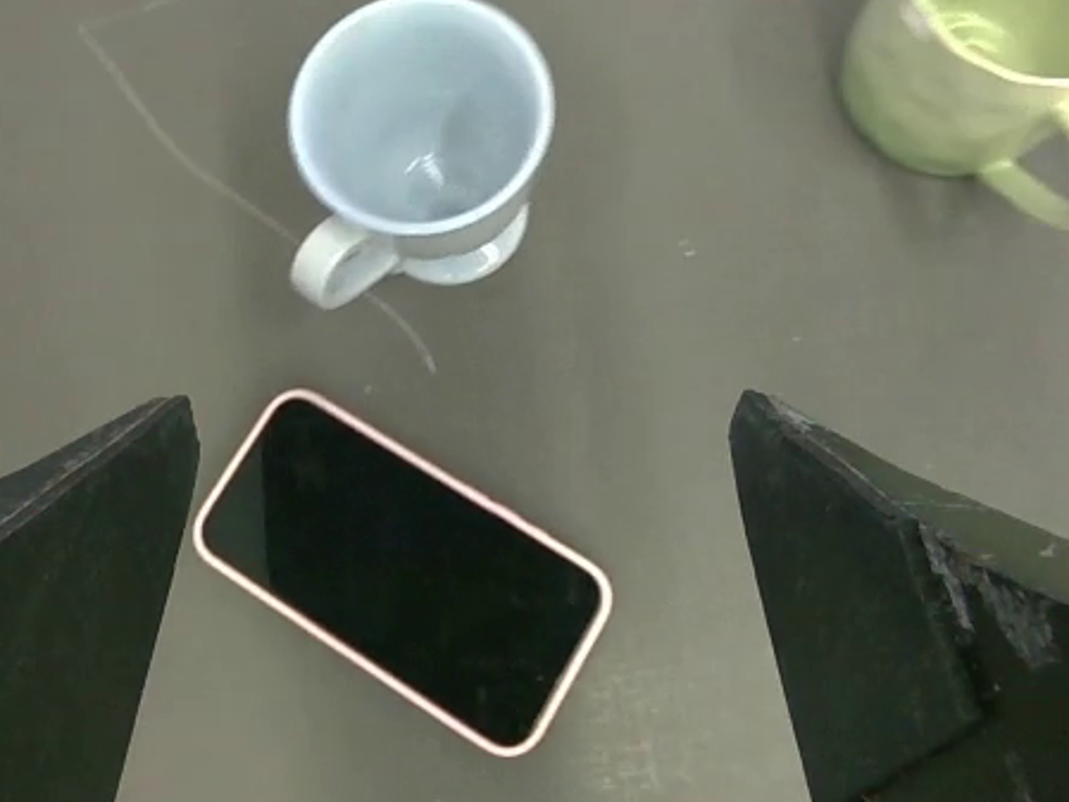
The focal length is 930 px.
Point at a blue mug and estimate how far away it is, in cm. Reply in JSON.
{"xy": [420, 134], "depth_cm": 36.9}
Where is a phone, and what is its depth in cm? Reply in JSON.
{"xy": [394, 562], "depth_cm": 34.8}
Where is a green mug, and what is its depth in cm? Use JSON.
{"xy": [1013, 3], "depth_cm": 35.2}
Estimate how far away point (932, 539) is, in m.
0.089
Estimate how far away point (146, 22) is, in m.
0.435
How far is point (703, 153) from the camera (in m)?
0.390
